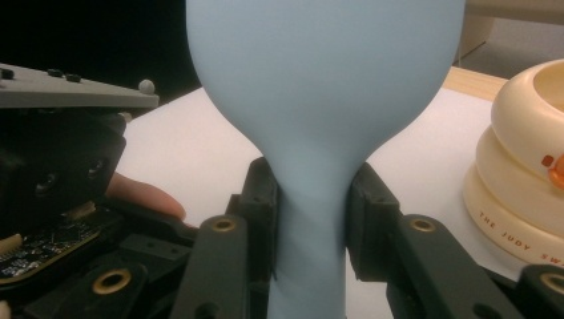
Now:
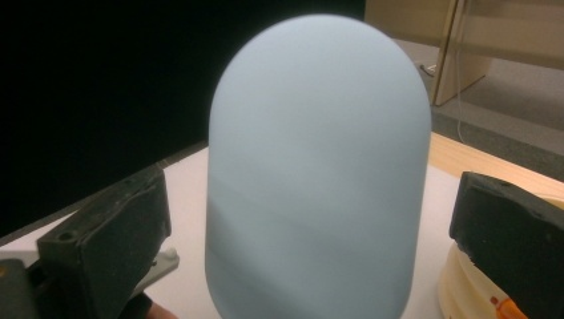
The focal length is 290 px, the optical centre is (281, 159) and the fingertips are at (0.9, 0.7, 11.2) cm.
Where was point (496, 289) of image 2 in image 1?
[552, 143]
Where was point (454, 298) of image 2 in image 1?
[486, 187]
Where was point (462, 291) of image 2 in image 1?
[498, 173]
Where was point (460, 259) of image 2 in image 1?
[496, 130]
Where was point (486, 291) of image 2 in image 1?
[535, 154]
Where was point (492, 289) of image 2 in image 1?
[546, 146]
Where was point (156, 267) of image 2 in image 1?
[128, 91]
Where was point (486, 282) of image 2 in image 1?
[536, 141]
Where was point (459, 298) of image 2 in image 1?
[494, 183]
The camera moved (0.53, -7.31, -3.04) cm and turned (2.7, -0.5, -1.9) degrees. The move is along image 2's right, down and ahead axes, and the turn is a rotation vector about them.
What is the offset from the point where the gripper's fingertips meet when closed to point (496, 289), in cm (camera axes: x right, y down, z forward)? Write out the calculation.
Match in image 1: (552, 143)
Lens distortion: small
Corrected for the turn = (552, 143) rotated by (-2.7, 0.5, 1.9) degrees = (557, 166)
Shift in y = 166 − 289 = -123 px
Pixels from centre = 166 − 159 = 7 px
Depth = (focal length × move down − pixels from centre × move ahead) / shift = (290 × (-7.31) − 7 × (-3.04)) / (-123) = (-2119.9 − (-21.28)) / (-123) = -2098.62 / (-123) = 17.1 cm
Right of the camera = (x − centre x) × depth / focal length = (496 − 281) × 17.1 / 290 = 12.7 cm
Down from the camera = (y − centre y) × depth / focal length = (289 − 159) × 17.1 / 290 = 7.7 cm
Offset = (right, down, depth) − fingertips = (12.7, 7.7, 17.1) − (0.9, 0.7, 11.2) = (11.8, 7.0, 5.9) cm
Would closing now pinch that exact spot? no
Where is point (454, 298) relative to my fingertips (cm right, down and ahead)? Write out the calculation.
Match in image 1: (486, 187)
Lens distortion: small
Corrected for the turn = (486, 187) rotated by (-2.7, 0.5, 1.9) degrees = (490, 208)
Shift in y = 208 − 298 = -90 px
Pixels from centre = 208 − 159 = 49 px
Depth = (focal length × move down − pixels from centre × move ahead) / shift = (290 × (-7.31) − 49 × (-3.04)) / (-90) = (-2119.9 − (-148.96)) / (-90) = -1970.94 / (-90) = 21.9 cm
Right of the camera ≈ 13.2 cm
Down from the camera ≈ 10.6 cm
Offset = (right, down, depth) − fingertips = (13.2, 10.6, 21.9) − (0.9, 0.7, 11.2) = (12.3, 9.9, 10.7) cm
Would closing now pinch that exact spot? no
